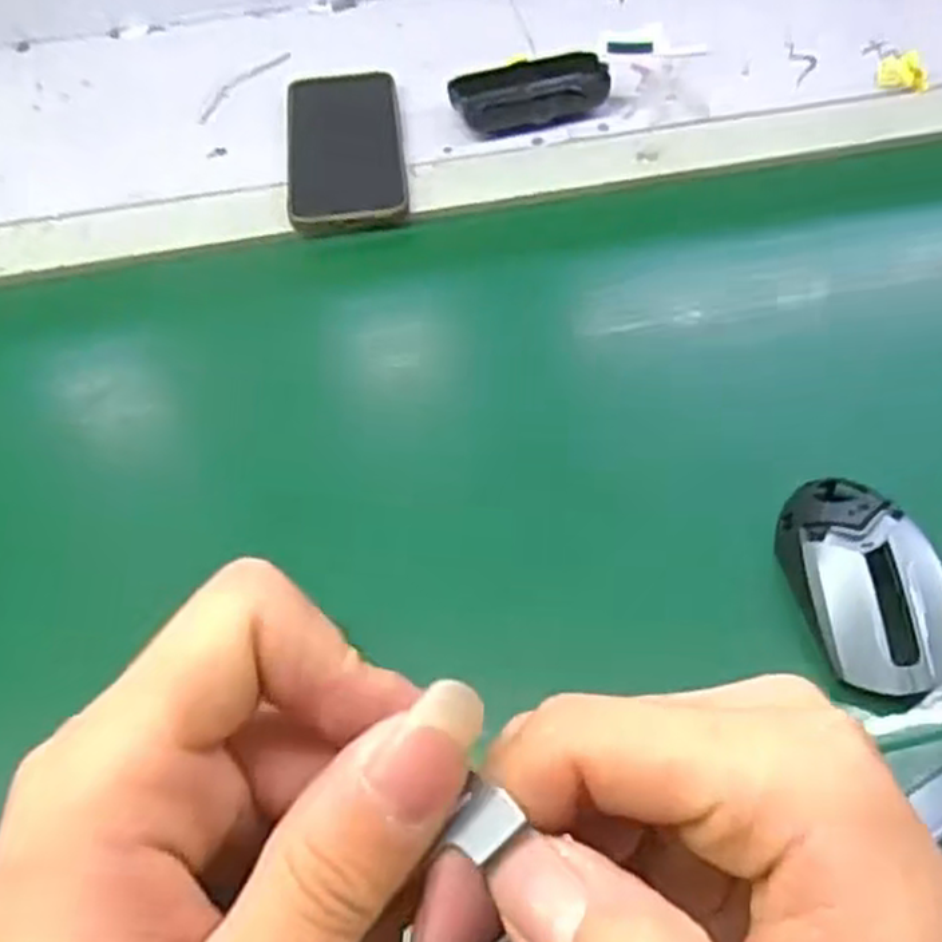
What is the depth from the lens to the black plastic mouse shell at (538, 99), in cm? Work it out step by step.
Opposite edges: (451, 105), (610, 74)
Real size parallel to the image plane ≈ 11.5 cm
Size in pixels = √((610 − 451)² + (105 − 74)²) = 162 px
Focal length ≈ 1010 px
Distance from the camera = focal length × real size ÷ size in pixels = 1010 × 11.5 ÷ 162 = 71.7 cm
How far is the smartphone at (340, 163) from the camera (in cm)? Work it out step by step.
Opposite edges: (347, 74), (347, 230)
Real size parallel to the image plane ≈ 10.6 cm
Size in pixels = 230 − 74 = 156 px
Distance from the camera = focal length × real size ÷ size in pixels = 1010 × 10.6 ÷ 156 = 68.6 cm
